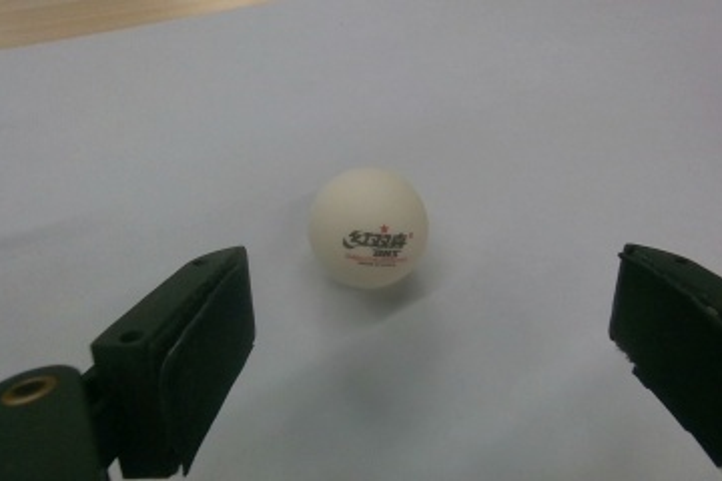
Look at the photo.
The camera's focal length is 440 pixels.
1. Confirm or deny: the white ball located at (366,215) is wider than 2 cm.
Yes
